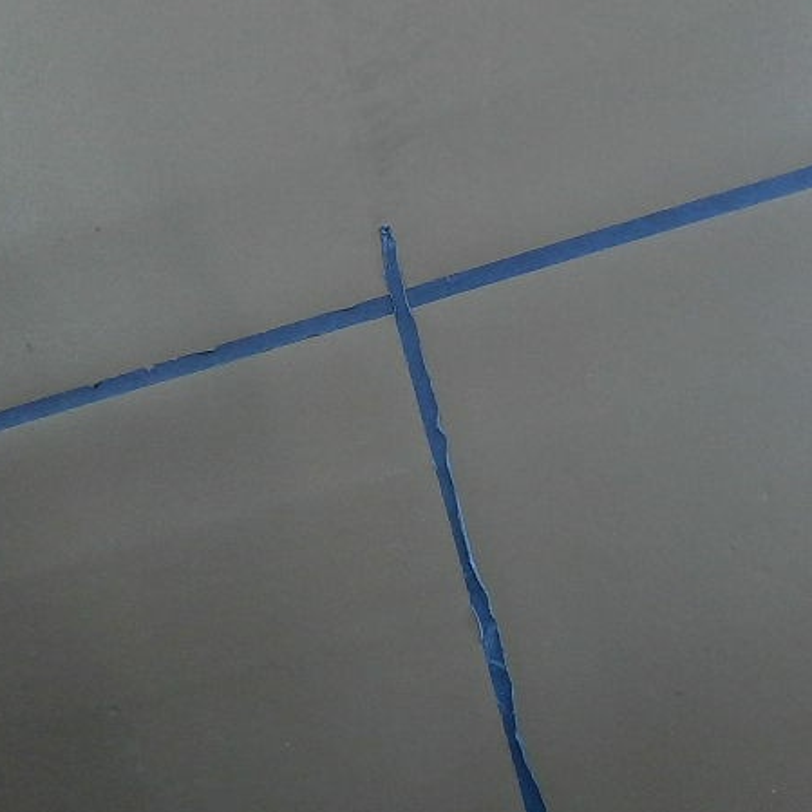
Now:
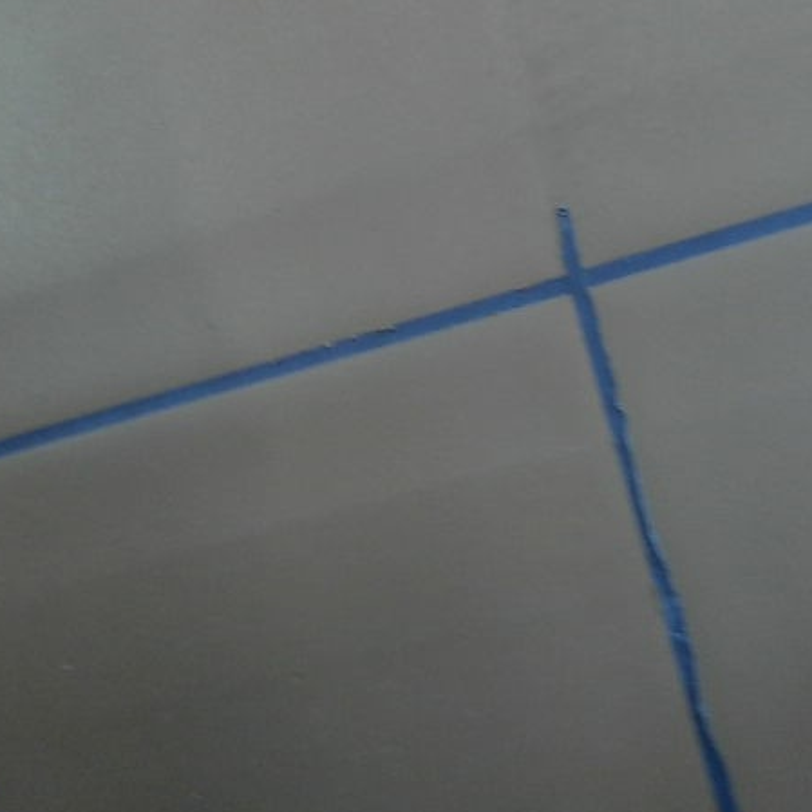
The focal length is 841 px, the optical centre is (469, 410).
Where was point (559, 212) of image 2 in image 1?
[382, 230]
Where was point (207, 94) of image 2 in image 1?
[29, 106]
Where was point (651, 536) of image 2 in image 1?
[471, 561]
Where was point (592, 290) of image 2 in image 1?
[414, 310]
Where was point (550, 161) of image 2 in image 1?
[373, 178]
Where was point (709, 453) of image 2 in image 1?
[529, 476]
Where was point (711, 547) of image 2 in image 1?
[530, 572]
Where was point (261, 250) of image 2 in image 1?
[82, 267]
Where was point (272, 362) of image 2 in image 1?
[92, 383]
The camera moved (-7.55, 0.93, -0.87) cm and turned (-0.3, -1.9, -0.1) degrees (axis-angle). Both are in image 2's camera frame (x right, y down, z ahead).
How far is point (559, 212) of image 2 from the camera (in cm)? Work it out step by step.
Same point in image 1: (382, 230)
Lens distortion: small
With the camera's turn undone = (382, 230) rotated by (0.3, 1.9, 0.1) degrees = (410, 226)
Shift in x = 410 − 559 = -149 px
Pixels from centre = 410 − 469 = -59 px
Depth = (focal length × move right − pixels from centre × move ahead) ÷ shift = (841 × (-7.55) − (-59) × (-0.87)) ÷ (-149) = (-6349.55 − 51.33) ÷ (-149) = -6400.88 ÷ (-149) = 43.0 cm
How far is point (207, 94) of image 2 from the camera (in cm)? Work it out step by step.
Same point in image 1: (29, 106)
Lens distortion: small
With the camera's turn undone = (29, 106) rotated by (0.3, 1.9, 0.1) degrees = (64, 105)
Shift in x = 64 − 207 = -143 px
Pixels from centre = 64 − 469 = -405 px
Depth = (focal length × move right − pixels from centre × move ahead) ÷ shift = (841 × (-7.55) − (-405) × (-0.87)) ÷ (-143) = (-6349.55 − 352.35) ÷ (-143) = -6701.9 ÷ (-143) = 46.9 cm
